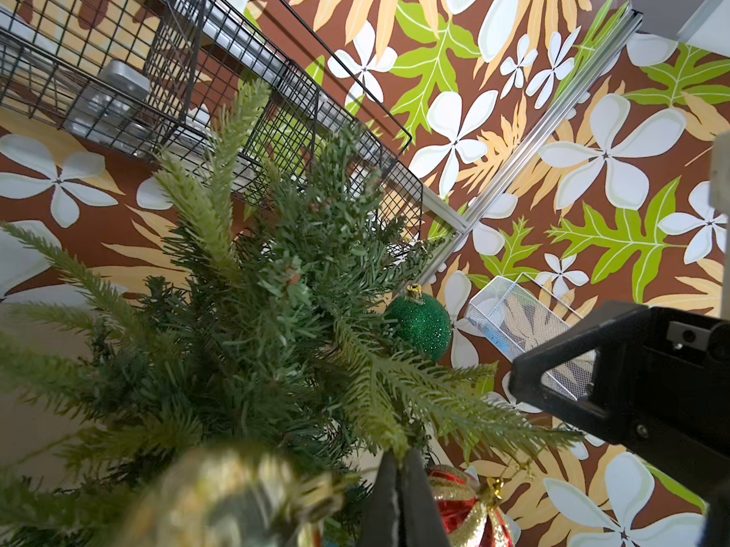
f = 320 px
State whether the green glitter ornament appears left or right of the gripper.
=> Right
